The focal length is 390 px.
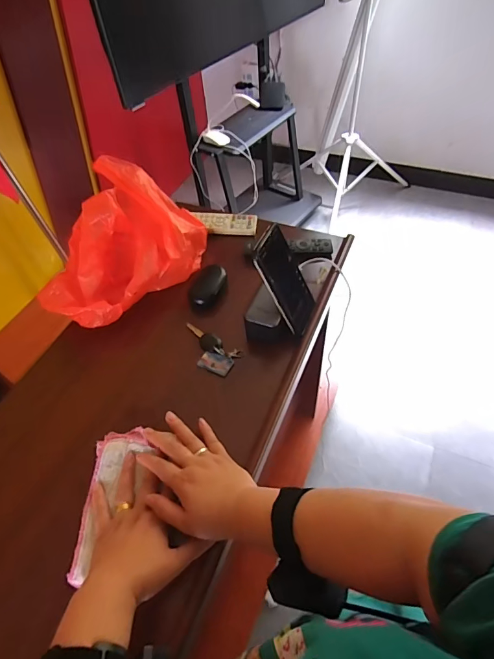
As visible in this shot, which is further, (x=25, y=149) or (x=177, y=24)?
(x=177, y=24)

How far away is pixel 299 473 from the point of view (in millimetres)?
1191

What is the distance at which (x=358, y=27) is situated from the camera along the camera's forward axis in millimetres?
1582

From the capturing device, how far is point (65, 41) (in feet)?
4.72

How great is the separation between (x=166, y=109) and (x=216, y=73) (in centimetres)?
62.5

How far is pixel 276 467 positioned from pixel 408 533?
2.931 ft

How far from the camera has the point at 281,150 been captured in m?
2.40

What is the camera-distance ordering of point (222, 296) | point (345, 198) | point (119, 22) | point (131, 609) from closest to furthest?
1. point (131, 609)
2. point (222, 296)
3. point (119, 22)
4. point (345, 198)

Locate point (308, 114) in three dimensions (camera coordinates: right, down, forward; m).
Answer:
(0.355, -1.232, 2.239)

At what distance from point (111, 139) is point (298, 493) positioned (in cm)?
182.4

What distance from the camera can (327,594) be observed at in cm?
35.6

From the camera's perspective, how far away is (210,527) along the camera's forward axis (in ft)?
1.33

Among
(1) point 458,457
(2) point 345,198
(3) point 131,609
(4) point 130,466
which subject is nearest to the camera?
(3) point 131,609

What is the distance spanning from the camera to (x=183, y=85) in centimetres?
140.1

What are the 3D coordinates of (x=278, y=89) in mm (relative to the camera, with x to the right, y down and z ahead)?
(138, -1055, 1714)

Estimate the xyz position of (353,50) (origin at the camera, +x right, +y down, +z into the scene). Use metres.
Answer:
(0.450, -1.177, 1.646)

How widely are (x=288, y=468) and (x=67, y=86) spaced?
162.5 cm

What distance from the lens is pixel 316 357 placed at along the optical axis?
1098 mm

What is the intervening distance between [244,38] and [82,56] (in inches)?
31.56

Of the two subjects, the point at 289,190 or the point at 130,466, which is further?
the point at 289,190

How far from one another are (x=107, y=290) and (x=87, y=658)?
1.628 ft

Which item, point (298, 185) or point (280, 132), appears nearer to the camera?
point (298, 185)

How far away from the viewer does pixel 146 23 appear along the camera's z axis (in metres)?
1.81
